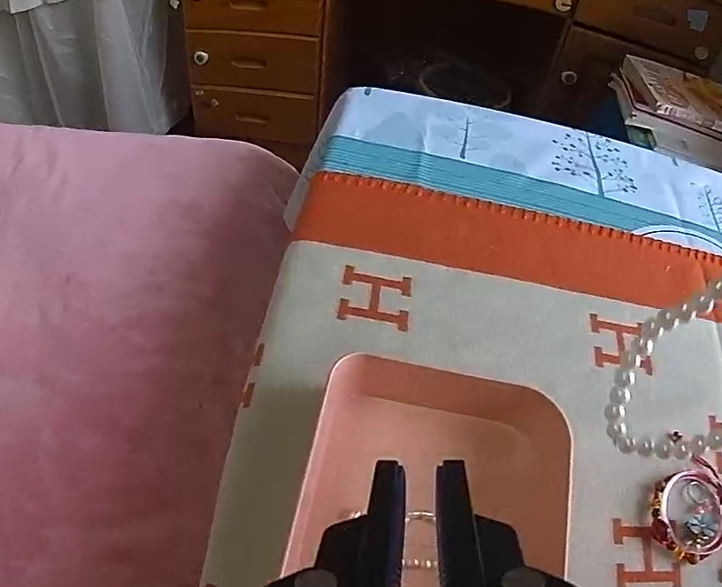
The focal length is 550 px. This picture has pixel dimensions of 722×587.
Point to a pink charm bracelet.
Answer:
[694,511]

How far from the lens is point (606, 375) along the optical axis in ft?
1.045

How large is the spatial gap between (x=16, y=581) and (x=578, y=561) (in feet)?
1.368

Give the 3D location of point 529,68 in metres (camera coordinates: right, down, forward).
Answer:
(0.406, -0.569, 1.235)

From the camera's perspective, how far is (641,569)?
9.50 inches

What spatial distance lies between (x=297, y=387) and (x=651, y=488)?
0.216 metres

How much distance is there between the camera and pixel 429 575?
23.5cm

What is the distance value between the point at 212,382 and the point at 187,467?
7.8 cm

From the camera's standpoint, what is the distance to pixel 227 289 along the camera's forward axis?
0.509 m

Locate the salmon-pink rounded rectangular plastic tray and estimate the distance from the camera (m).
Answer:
(552, 444), 0.257 m

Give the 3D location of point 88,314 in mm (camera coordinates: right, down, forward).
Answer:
(-268, 17, 488)

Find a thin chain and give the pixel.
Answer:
(421,559)

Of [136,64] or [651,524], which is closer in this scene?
[651,524]

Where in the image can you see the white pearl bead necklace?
[667,382]

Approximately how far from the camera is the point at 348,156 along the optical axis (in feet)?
1.405

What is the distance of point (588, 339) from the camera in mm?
335

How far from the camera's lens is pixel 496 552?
0.084 m

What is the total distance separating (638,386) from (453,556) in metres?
0.283

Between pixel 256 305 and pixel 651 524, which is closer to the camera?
pixel 651 524

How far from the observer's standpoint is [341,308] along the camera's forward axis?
13.34 inches

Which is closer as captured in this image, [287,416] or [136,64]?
[287,416]
